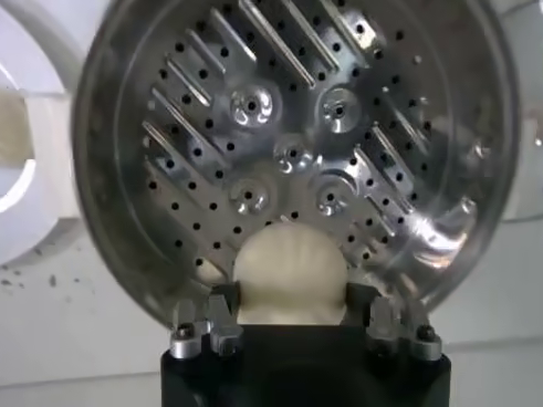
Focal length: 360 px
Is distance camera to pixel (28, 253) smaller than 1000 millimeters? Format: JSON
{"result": true}
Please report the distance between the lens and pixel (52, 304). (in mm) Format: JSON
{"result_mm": 461}
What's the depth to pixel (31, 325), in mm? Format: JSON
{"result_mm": 466}
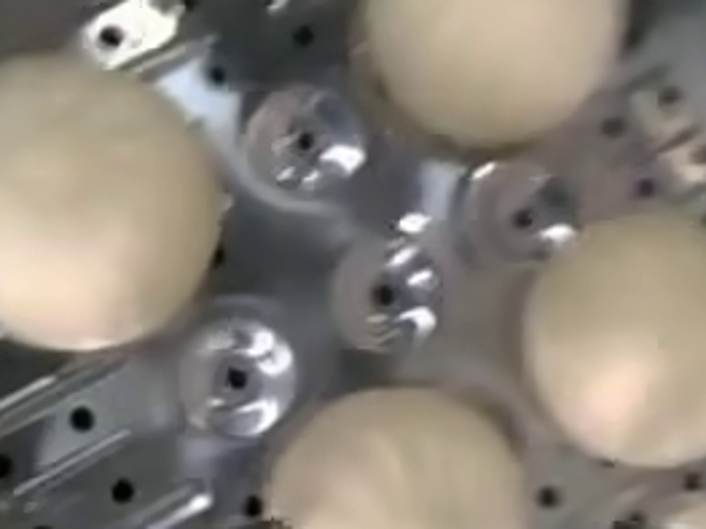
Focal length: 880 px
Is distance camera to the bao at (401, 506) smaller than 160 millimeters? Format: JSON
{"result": false}
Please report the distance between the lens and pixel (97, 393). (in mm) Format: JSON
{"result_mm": 251}
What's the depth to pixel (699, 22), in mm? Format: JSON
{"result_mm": 268}
